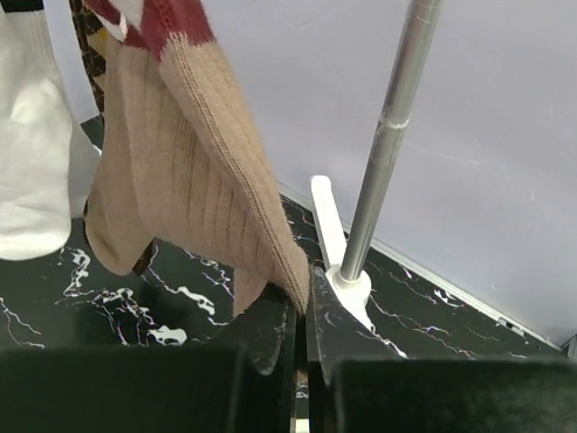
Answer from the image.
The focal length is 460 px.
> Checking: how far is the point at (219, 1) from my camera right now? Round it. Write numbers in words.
Twenty-four inches.
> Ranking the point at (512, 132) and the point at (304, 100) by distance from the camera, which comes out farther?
The point at (304, 100).
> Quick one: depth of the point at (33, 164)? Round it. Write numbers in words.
Fourteen inches.
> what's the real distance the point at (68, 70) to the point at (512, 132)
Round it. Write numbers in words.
Twenty-three inches.
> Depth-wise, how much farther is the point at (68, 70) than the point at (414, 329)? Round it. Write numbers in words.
Five inches.
